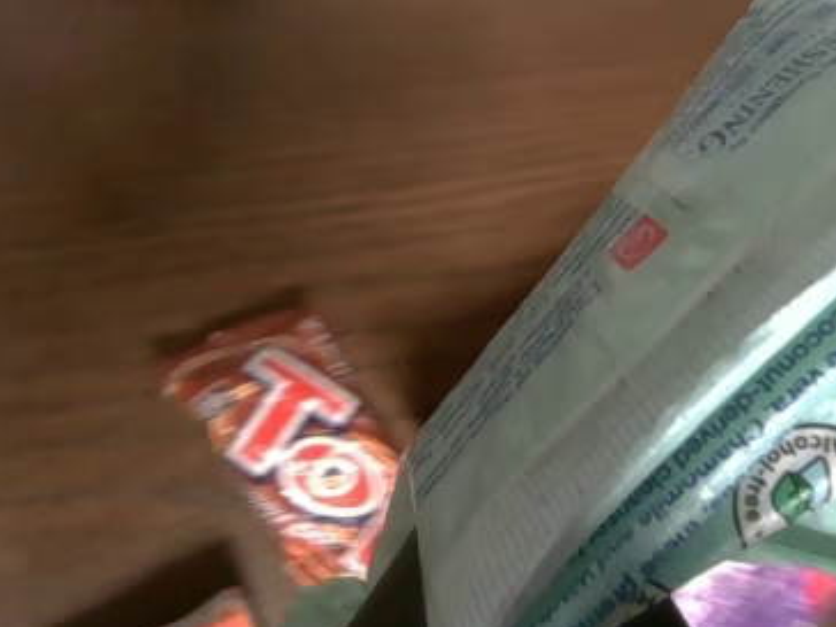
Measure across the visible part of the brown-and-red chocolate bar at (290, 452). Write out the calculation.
Actual size ≈ 4.0 cm
Edges: (244, 484), (362, 404)
Size in pixels = √((362 - 244)² + (484 - 404)²) = 143 px
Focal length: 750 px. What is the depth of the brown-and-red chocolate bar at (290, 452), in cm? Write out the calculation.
Depth = focal length · actual size / size in pixels = 750 · 4.0 / 143 = 21.0 cm
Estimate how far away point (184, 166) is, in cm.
24.3
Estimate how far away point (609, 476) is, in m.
0.065
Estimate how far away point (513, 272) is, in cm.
28.1
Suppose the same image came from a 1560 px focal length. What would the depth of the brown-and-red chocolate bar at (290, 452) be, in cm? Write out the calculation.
Depth = focal length · actual size / size in pixels = 1560 · 4.0 / 143 = 43.6 cm
